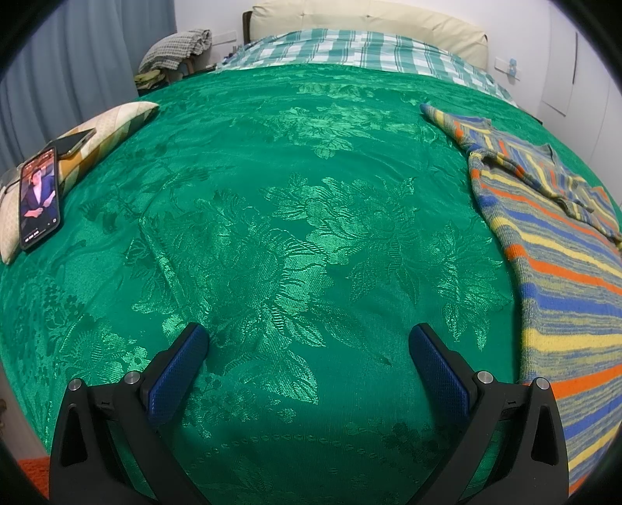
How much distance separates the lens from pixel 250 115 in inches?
8.95

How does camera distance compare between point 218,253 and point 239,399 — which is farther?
point 218,253

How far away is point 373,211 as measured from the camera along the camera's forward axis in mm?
126

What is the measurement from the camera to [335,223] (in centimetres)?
12.0

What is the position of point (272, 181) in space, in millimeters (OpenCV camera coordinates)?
(-22, -45, 142)

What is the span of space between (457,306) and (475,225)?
0.06 m

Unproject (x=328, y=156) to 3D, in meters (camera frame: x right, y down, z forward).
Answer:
(0.015, -0.071, 0.162)

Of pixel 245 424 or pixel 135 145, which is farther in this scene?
pixel 135 145

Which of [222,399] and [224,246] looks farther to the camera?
[224,246]

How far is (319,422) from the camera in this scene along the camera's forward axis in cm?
6.5

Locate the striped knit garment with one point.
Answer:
[552,249]

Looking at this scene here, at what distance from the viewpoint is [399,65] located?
844 millimetres

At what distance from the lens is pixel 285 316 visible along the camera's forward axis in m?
0.09

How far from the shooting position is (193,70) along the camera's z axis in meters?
1.46

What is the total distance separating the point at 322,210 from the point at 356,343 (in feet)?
0.23

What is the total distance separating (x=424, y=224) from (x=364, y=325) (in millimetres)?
69

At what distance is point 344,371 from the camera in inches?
2.98

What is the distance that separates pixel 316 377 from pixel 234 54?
1.95 metres

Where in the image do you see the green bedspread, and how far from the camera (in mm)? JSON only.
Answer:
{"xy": [272, 218], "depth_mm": 122}
